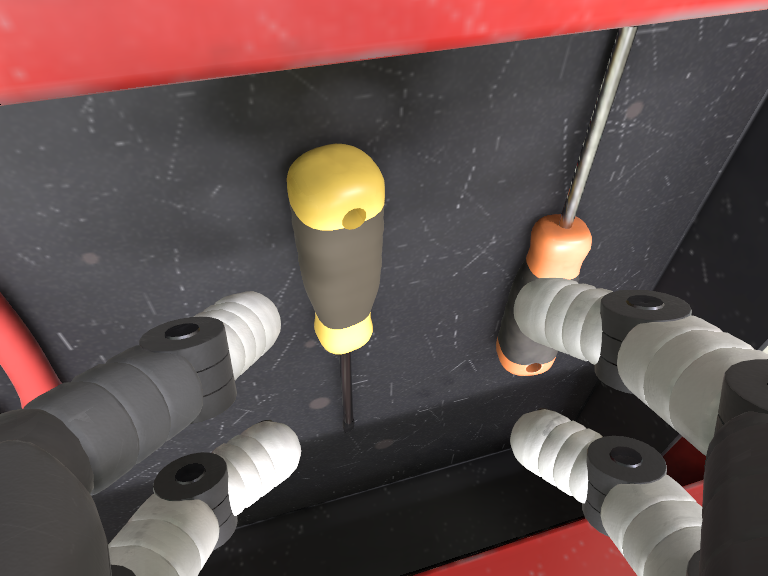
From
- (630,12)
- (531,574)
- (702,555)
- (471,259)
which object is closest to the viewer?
(702,555)

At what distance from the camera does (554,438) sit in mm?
126

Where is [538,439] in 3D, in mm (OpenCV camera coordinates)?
(38, 37, 129)

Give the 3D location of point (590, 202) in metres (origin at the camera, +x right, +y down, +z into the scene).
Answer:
(0.099, -0.041, 0.253)

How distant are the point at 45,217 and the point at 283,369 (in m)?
0.14

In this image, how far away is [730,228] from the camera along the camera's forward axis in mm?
267

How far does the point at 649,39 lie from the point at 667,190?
0.301 feet

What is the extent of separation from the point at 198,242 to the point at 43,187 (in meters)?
0.05

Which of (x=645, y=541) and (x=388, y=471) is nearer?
(x=645, y=541)

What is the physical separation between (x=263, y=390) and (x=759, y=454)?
0.842 ft

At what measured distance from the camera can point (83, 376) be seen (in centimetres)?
8.9

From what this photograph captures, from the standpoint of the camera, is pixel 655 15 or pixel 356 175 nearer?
pixel 655 15

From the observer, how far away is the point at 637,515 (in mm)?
104

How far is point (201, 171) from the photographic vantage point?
0.598 ft

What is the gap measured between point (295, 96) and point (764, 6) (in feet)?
0.42

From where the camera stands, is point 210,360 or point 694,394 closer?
point 694,394

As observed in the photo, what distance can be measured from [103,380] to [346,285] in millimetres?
120

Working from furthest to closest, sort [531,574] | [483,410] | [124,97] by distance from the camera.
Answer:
1. [483,410]
2. [531,574]
3. [124,97]

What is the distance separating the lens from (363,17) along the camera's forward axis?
0.223 feet

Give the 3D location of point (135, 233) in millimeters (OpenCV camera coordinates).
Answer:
(-91, -20, 193)

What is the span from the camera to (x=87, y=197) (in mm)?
177

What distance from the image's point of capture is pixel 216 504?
117 mm

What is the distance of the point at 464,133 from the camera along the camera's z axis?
20.2 centimetres
